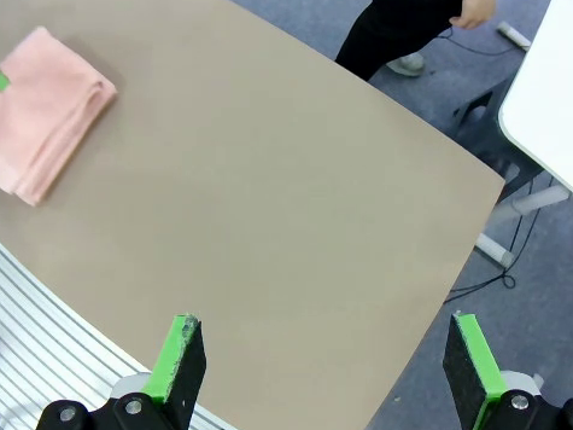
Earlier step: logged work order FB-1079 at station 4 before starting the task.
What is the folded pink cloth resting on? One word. Table
From the camera, how far is pixel 191,162, in cm? Number only. 69.5
Is pixel 426,371 in front of the towel at 36,115, as seen from the camera? No.
distance camera pixel 141,292
I need it in cm. Number only. 65.7
Which one is less deep in the scene, pixel 152,331 or pixel 520,238? pixel 152,331
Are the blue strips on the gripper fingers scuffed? The strips on the gripper fingers are green, not blue, and at least one looks scuffed.
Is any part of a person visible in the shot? Yes, part of a person is visible at the top of the photo.
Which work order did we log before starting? FB-1079
